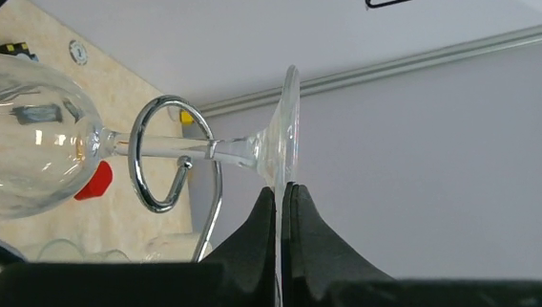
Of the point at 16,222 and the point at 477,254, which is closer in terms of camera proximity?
the point at 16,222

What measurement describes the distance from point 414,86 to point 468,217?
0.320 m

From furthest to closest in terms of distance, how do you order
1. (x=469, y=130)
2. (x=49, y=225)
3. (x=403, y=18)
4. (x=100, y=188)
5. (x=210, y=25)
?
(x=469, y=130)
(x=403, y=18)
(x=210, y=25)
(x=100, y=188)
(x=49, y=225)

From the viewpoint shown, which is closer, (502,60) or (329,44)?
(329,44)

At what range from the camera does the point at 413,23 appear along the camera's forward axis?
0.810m

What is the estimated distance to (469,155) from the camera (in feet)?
2.966

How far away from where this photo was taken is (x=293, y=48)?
831mm

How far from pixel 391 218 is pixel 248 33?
1.664 ft

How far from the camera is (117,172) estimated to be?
70.9 centimetres

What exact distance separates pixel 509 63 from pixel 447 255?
1.516 ft

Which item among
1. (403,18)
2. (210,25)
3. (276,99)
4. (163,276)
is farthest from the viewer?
(276,99)

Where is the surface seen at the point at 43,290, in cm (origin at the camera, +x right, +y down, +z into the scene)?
(-1.8, 1.1, 3.4)

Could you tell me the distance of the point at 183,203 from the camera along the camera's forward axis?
3.054 feet

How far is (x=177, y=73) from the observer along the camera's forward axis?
86.0 centimetres

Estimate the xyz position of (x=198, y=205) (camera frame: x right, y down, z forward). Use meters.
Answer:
(-0.178, 0.128, 1.041)

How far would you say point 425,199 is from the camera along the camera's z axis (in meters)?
0.909

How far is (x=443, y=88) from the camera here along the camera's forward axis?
3.103 feet

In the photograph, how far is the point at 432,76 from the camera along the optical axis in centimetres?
95.7

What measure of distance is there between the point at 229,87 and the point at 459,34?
53.3 cm

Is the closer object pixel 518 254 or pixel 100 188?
pixel 100 188

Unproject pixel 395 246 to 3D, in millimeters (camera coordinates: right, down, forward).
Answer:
(275, 204, 906)

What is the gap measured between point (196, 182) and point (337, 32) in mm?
514

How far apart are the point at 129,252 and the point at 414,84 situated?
71.5cm
